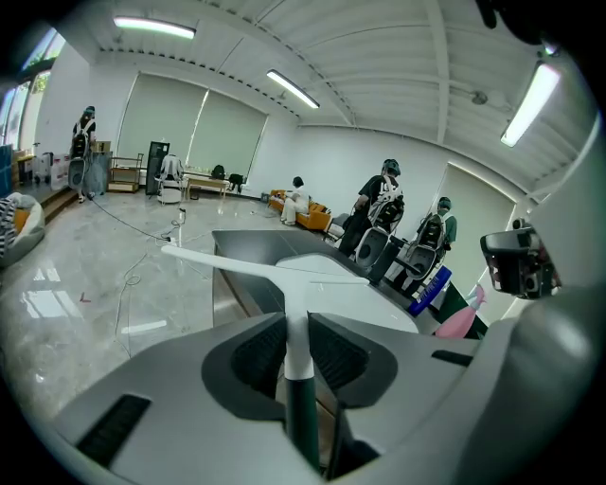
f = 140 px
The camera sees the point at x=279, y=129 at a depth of 12.5 feet.
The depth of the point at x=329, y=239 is 10.7 feet.
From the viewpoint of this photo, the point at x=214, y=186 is 9.6 feet away.
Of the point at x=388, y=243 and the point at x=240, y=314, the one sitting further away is the point at x=388, y=243.
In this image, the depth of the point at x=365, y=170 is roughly 9.4 feet.
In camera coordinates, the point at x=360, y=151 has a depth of 9.5 feet.
